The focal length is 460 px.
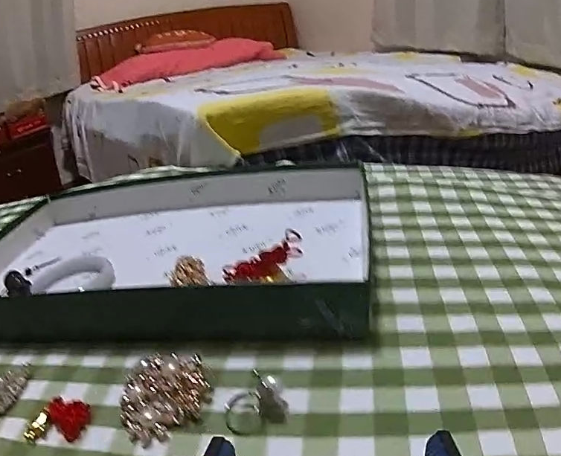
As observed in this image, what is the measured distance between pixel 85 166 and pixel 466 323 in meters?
1.925

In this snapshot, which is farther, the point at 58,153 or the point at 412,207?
the point at 58,153

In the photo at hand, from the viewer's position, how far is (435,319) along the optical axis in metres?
0.236

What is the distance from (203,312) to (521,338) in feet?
0.553

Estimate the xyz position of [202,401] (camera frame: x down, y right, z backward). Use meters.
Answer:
(0.077, -0.037, -0.195)

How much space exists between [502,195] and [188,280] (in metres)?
0.307

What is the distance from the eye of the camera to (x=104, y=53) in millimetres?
2373

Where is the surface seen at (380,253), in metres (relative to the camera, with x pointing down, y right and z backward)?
(0.017, 0.069, -0.314)

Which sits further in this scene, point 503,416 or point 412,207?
point 412,207

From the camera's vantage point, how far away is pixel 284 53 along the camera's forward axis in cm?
254.5

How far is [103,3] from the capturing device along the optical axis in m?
2.346

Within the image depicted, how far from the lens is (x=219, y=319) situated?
0.230m

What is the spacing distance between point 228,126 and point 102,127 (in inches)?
32.05

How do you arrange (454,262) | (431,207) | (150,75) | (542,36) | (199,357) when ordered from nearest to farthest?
(199,357) → (454,262) → (431,207) → (542,36) → (150,75)

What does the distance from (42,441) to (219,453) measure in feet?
0.459

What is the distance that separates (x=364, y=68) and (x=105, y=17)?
6.235 feet

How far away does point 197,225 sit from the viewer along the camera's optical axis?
0.395 metres

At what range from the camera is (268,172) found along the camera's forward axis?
0.416 meters

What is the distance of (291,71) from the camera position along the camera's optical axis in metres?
1.198

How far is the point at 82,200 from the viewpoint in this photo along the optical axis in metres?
0.450

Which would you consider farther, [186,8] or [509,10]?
[186,8]

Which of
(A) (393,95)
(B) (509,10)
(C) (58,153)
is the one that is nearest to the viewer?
(A) (393,95)

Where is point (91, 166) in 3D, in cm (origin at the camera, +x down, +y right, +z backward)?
(-27.2, -74.0, -168.7)
